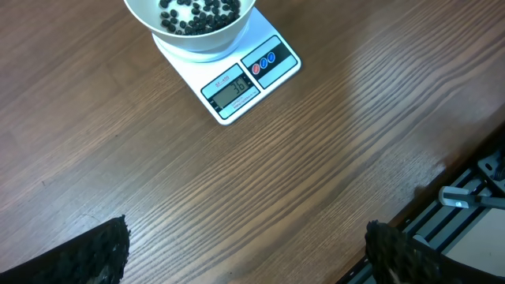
Q: Determine the vertical component, in the gripper camera image, of the white bowl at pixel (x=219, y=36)'s offset from the gripper's pointing line.
Options: 5.2 cm down | 5.2 cm up
A: 5.2 cm up
Q: How far away from the fingertips is the scale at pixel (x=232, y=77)?
Options: 7.7 cm | 29.7 cm | 15.2 cm
A: 29.7 cm
Q: quick check: the white bowl left or right of the tool tip
Options: right | left
A: left
Q: How far away along the pointing direction is the white bowl from the gripper fingertips?
Options: 25.1 cm | 249.7 cm | 54.0 cm | 116.1 cm
A: 25.1 cm
